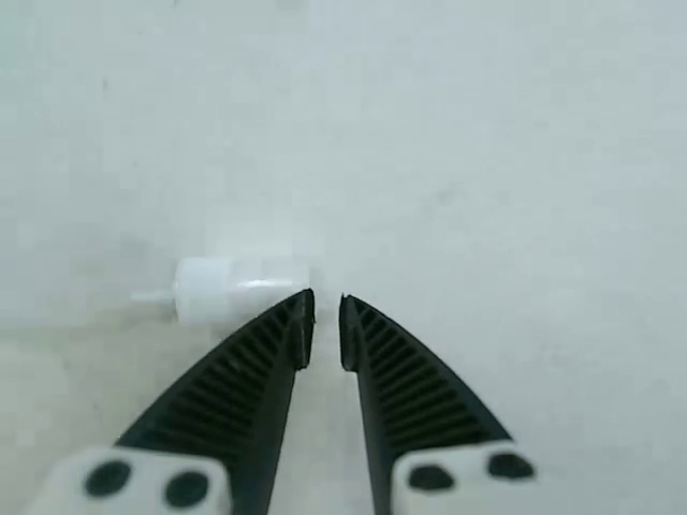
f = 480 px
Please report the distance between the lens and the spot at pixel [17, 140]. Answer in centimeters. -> 15.8cm.
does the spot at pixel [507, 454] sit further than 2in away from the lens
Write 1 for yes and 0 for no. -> 1
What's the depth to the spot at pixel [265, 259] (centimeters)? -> 16.1cm.
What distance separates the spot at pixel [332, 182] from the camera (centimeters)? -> 15.6cm.
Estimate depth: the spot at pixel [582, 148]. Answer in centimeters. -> 15.5cm.
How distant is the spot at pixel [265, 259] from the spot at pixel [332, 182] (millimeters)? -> 34mm.
